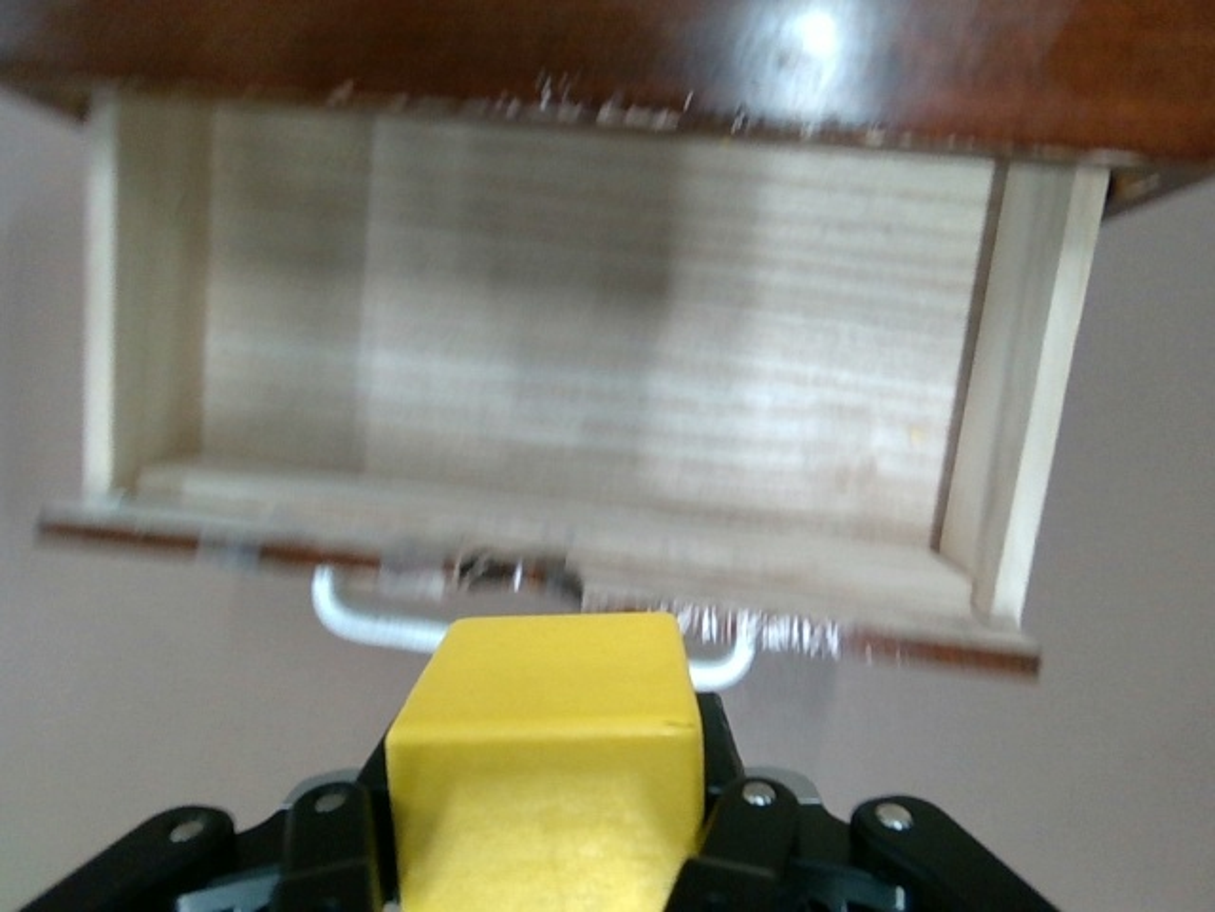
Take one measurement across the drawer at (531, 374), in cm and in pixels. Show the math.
Real size ≈ 32.8 cm
Endpoints: (87, 336), (1057, 420)
Size in pixels = √((1057 - 87)² + (420 - 336)²) = 974 px
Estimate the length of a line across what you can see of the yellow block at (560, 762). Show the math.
Real size ≈ 5.1 cm
Endpoints: (388, 762), (701, 762)
Size in pixels = 701 - 388 = 313 px
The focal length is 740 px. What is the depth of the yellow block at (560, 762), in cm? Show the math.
Distance = focal length · real size / size in pixels = 740 · 5.1 / 313 = 12.1 cm
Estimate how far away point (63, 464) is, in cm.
43.2
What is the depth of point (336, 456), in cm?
30.3
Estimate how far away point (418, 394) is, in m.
0.298
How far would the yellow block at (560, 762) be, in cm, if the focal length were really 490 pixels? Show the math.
Distance = focal length · real size / size in pixels = 490 · 5.1 / 313 = 8.0 cm
